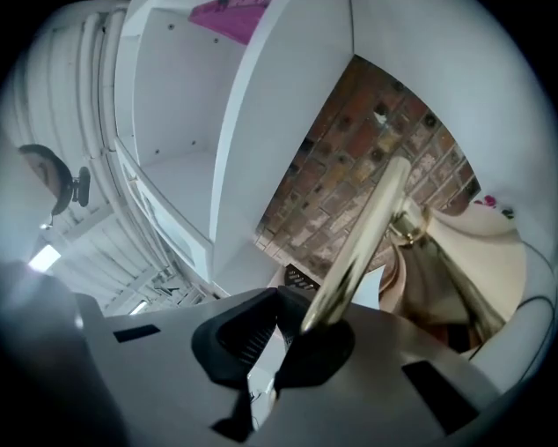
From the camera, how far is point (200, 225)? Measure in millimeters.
I'd estimate 248mm.
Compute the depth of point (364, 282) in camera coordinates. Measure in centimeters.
Looks like 42.4cm.
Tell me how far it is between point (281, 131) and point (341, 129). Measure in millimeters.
Roughly 233mm.
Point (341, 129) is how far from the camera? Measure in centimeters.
29.0cm or so.
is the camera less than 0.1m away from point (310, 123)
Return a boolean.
false
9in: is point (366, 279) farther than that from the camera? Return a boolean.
true
